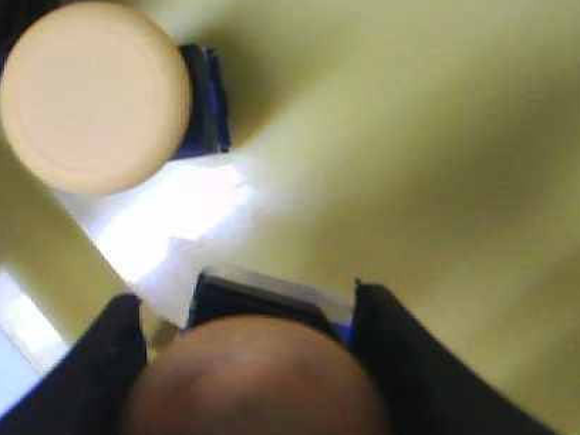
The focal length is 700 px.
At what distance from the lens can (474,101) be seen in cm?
20.9

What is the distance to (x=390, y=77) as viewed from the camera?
0.687 feet

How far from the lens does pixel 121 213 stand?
0.215 metres

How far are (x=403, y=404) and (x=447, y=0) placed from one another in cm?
15.0

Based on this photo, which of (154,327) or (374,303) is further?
(154,327)

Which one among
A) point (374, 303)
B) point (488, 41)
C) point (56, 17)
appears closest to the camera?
point (374, 303)

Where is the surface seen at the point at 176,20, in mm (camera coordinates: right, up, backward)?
(-35, 60, -209)

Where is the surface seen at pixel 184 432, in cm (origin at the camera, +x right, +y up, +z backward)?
(-1.4, -2.7, -9.1)

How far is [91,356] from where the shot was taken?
0.300 ft

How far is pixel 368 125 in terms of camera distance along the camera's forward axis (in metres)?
0.211

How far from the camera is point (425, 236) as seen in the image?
0.213 metres

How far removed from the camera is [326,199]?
0.698ft

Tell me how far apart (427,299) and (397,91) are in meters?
0.062

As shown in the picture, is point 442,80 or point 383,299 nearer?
point 383,299

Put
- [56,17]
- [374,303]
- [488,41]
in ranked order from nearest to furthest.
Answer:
[374,303], [56,17], [488,41]

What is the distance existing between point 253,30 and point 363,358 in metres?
0.130

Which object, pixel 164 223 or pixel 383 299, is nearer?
pixel 383 299

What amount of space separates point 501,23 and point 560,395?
0.105 m

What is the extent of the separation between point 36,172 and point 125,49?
0.101 ft

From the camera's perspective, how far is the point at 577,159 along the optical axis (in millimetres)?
210

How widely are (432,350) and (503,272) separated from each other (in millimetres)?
127

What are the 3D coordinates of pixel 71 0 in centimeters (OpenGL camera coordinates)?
(-6.1, 6.1, -19.0)

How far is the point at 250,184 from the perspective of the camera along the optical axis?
0.699ft
